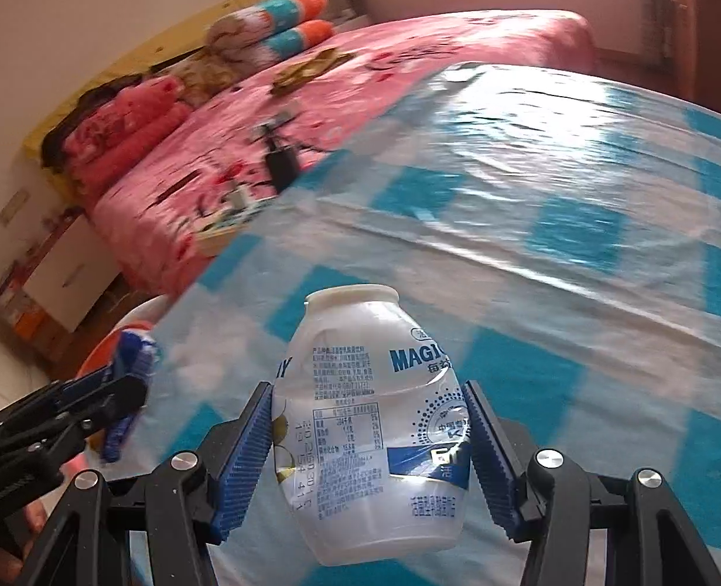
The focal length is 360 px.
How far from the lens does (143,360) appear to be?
0.161m

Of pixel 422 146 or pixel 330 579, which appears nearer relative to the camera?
pixel 330 579

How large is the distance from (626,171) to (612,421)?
0.601 feet

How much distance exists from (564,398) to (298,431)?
0.110 metres

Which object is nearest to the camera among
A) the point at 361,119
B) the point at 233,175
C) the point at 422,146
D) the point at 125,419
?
the point at 125,419

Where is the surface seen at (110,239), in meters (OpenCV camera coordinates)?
(-0.928, -0.201, 1.095)

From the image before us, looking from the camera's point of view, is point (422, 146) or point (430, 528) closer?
point (430, 528)

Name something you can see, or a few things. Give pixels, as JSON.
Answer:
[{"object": "clear plastic bottle", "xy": [370, 426]}]

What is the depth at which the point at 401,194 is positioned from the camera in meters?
0.251

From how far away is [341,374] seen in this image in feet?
0.356

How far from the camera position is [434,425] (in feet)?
0.319

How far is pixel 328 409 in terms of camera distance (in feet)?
0.336

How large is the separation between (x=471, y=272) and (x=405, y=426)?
0.115 metres

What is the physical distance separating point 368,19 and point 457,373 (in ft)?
10.133

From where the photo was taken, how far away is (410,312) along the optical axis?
0.187 metres

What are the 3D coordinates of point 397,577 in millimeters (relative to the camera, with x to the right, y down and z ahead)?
(13, 111, 108)

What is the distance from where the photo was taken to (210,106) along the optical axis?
1458 millimetres

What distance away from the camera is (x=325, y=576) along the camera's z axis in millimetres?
116
